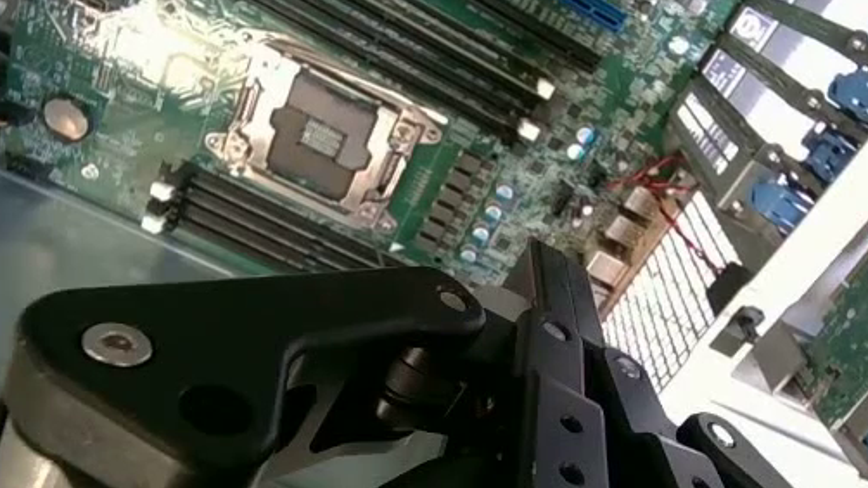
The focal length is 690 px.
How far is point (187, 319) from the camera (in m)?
0.077
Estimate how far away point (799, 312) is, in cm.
40.4
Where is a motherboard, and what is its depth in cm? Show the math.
Pixel: (303, 82)
Edge pixels: (7, 88), (683, 88)
Apparent span = 683 − 7 = 676 px
Actual span ≈ 32.6 cm
Distance from the camera = focal length × actual span ÷ apparent span = 690 × 32.6 ÷ 676 = 33.3 cm
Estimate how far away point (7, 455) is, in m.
0.068
